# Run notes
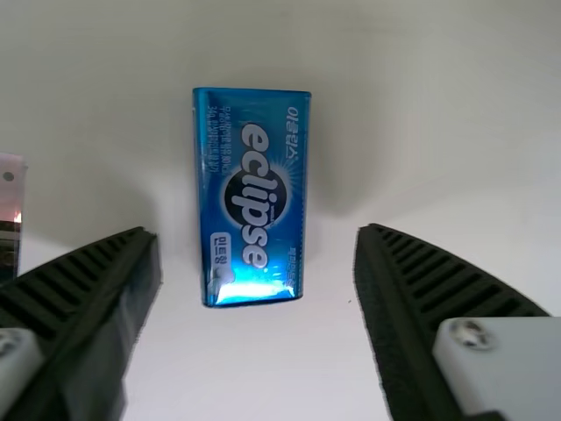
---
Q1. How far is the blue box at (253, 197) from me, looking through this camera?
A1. 112mm

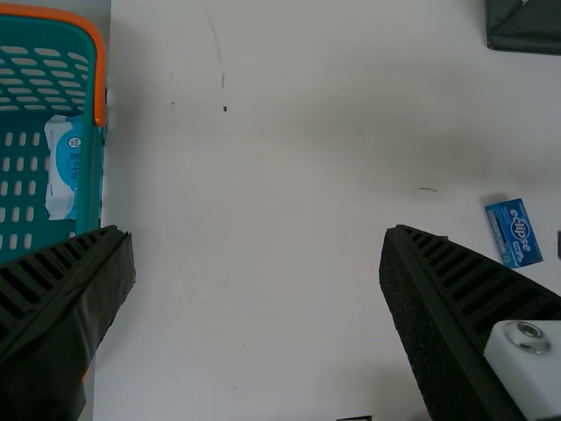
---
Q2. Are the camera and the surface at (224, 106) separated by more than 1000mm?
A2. No

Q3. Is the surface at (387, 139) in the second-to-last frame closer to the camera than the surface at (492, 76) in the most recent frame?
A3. Yes

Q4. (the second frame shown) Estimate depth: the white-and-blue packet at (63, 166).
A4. 444mm

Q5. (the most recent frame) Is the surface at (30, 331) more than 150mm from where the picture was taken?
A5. No

